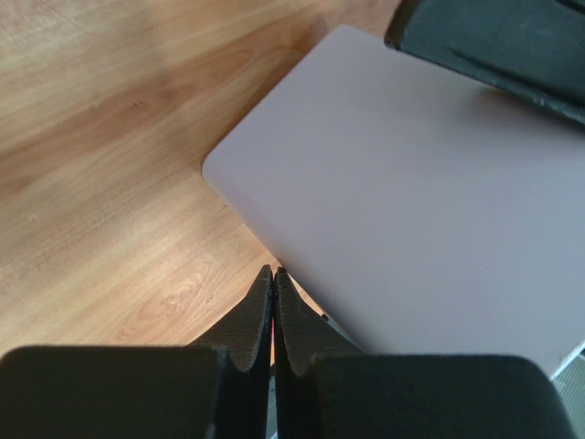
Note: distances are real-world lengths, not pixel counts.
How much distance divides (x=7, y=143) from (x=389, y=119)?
12.0cm

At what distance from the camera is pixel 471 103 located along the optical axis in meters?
0.13

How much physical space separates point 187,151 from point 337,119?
6.0 centimetres

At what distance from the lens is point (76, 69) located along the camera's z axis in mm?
110

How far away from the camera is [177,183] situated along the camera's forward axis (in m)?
0.16

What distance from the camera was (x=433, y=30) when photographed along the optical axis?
0.10 metres

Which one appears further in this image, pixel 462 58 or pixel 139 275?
pixel 139 275

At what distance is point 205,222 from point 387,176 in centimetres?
9.1

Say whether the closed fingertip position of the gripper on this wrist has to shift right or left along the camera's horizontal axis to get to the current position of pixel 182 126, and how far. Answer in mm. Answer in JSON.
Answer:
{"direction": "left", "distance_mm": 35}

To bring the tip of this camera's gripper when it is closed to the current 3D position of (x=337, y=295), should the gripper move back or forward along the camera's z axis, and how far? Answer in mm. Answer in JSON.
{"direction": "back", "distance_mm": 27}

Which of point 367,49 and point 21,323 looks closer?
point 21,323

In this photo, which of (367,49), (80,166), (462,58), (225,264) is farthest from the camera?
(225,264)

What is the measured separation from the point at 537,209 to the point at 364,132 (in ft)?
0.20

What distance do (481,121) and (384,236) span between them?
1.95 inches

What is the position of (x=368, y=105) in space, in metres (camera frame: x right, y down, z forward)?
(0.028, -0.042, 0.148)

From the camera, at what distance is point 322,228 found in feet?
0.44

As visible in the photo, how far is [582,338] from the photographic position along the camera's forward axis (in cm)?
9.8

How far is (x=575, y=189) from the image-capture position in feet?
0.37

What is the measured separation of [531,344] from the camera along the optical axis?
0.10 metres

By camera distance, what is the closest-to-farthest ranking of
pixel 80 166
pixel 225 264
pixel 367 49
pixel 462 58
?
pixel 462 58 → pixel 80 166 → pixel 367 49 → pixel 225 264

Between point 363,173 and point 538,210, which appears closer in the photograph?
point 538,210

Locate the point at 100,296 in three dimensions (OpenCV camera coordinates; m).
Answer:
(-0.079, 0.032, 0.158)

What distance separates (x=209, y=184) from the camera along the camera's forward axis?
0.16m

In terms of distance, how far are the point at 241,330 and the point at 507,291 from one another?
0.07 metres

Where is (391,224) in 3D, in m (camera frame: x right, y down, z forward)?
(0.031, 0.002, 0.126)

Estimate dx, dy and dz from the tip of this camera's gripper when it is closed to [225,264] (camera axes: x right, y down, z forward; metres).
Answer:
(-0.030, 0.004, 0.066)

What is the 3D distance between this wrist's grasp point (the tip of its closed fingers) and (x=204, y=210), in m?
0.05
